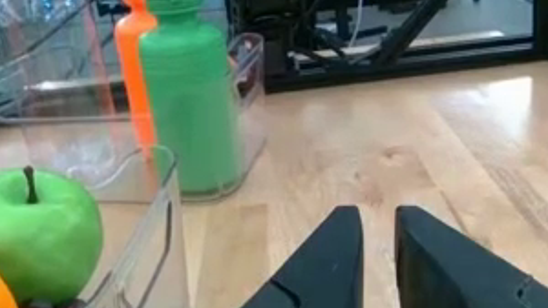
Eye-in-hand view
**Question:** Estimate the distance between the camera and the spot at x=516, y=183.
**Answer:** 48.3 cm

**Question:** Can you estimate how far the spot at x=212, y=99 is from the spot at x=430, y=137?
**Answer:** 23.1 cm

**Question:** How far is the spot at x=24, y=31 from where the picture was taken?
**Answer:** 51.6 cm

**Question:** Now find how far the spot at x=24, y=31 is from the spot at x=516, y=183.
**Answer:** 43.6 cm

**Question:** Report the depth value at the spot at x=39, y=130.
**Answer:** 54.8 cm

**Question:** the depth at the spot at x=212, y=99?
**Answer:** 49.9 cm

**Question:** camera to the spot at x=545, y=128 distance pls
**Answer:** 57.4 cm

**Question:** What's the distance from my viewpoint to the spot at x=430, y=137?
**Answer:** 59.2 cm

